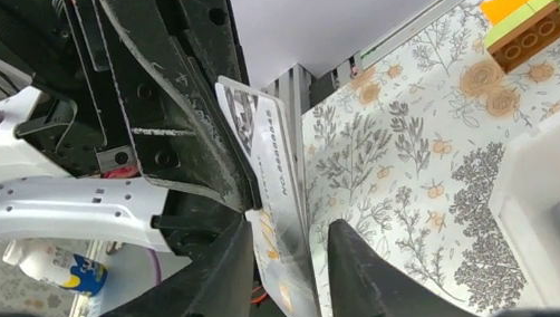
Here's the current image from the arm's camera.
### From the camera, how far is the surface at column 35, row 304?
About 78.4 inches.

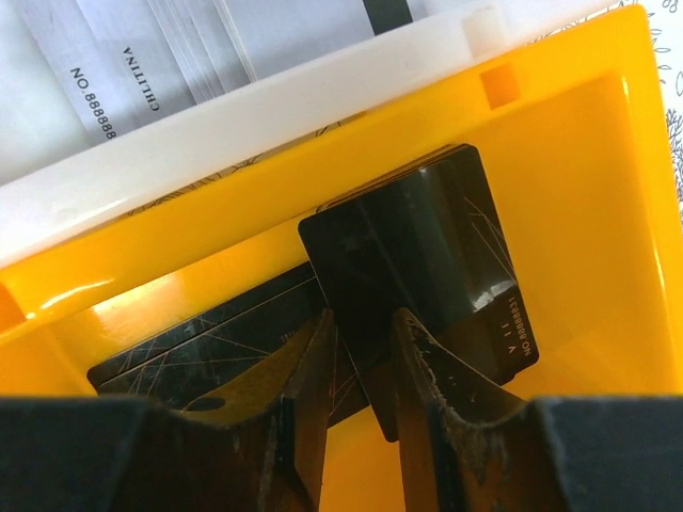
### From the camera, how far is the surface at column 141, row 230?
About 2.8 inches.

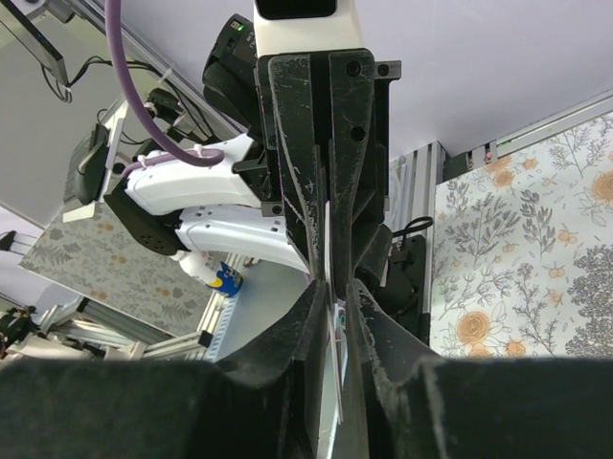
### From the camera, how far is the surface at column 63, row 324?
About 83.8 inches.

